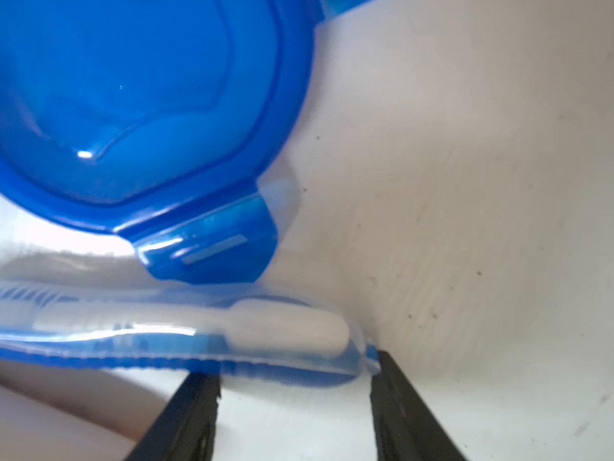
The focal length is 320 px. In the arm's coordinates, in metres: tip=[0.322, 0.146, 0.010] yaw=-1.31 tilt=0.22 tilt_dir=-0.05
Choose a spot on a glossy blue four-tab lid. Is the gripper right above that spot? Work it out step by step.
Glossy blue four-tab lid: at (85, 59)
Where the gripper would land: (290, 362)
Gap right in the picture ≈ -0.042 m
Gap up in the picture ≈ 0.080 m
Picture right, in the arm's axes = (cos(yaw), sin(yaw)) = (cos(-1.31), sin(-1.31)) = (0.258, -0.966)
Picture up, in the arm's axes = (-sin(yaw), cos(yaw)) = (0.966, 0.258)
Move = gap right · picture right + gap up · picture up = -0.042 · (0.258, -0.966) + 0.080 · (0.966, 0.258) = (0.066, 0.061) m
Target = tip + move = (0.322, 0.146) + (0.066, 0.061) = (0.388, 0.207) m
Distance to move = √(0.066² + 0.061²) = 0.090 m
Lined up (within 0.02 m)? 0.090 ≥ 0.02, so no
